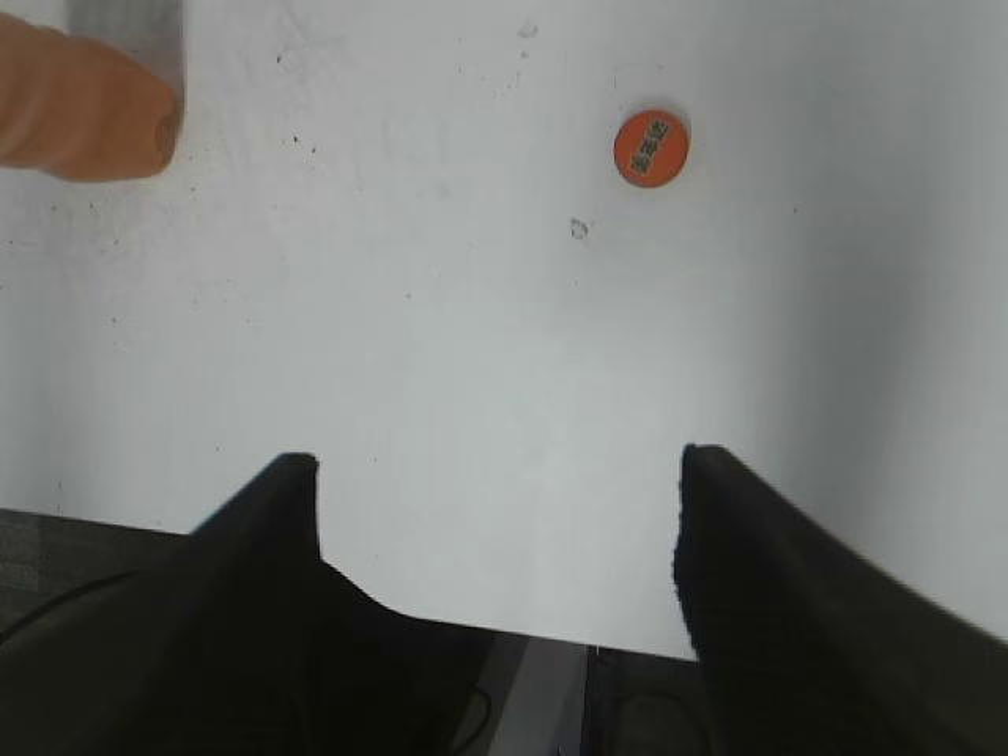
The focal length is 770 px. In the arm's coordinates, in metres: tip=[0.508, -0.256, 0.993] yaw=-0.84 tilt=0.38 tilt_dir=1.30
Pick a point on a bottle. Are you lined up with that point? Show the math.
Bottle: pixel (85, 114)
Where the gripper would land: (596, 357)
Offset right in the image ≈ -0.197 m
Offset up in the image ≈ 0.098 m
Image right, in the arm's axes = (cos(yaw), sin(yaw)) = (cos(-0.84), sin(-0.84)) = (0.667, -0.745)
Image up, in the arm's axes = (-sin(yaw), cos(yaw)) = (0.745, 0.667)
Move = offset right × image right + offset up × image up = -0.197 × (0.667, -0.745) + 0.098 × (0.745, 0.667) = (-0.058, 0.212) m
Goal = tip + move = (0.508, -0.256) + (-0.058, 0.212) = (0.450, -0.044) m
Length of the move = √((-0.058)² + 0.212²) = 0.220 m
Lined up (within 0.02 m)? 0.220 ≥ 0.02, so no
